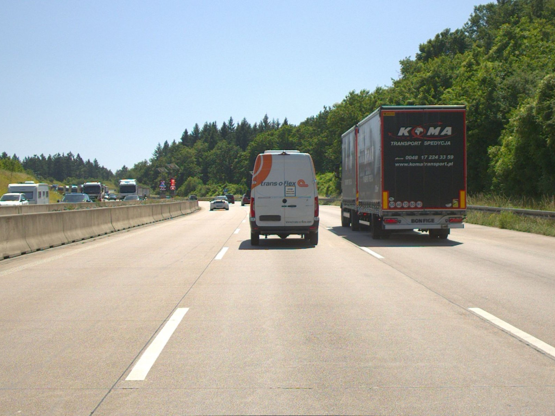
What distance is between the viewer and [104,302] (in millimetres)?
16803

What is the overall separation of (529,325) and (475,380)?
13.8ft

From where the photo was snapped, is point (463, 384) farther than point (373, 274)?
No

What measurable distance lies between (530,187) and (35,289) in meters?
48.5

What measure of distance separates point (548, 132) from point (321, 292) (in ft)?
137

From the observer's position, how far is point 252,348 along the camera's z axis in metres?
11.8

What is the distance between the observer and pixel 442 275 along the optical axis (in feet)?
71.3

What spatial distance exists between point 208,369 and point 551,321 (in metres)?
5.33

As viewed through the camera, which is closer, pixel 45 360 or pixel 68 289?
pixel 45 360

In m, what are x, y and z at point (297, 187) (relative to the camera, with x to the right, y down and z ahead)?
(0.53, -0.54, 31.68)

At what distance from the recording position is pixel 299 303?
54.3 feet

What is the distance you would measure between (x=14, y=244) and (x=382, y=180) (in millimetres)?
13715

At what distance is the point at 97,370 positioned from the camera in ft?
34.0

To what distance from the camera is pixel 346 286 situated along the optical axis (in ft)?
64.1

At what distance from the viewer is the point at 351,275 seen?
21981mm

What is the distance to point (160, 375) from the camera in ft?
33.0

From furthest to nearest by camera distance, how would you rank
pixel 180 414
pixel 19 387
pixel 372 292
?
pixel 372 292 → pixel 19 387 → pixel 180 414

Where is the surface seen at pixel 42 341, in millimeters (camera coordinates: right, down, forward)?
(-2420, 1372, 12246)

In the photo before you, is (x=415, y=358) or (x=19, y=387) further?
(x=415, y=358)

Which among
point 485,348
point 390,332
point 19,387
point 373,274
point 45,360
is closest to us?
point 19,387

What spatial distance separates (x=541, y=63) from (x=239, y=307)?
207ft

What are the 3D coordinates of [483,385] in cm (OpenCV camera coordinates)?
(164, 141, 947)

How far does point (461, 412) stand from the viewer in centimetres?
830
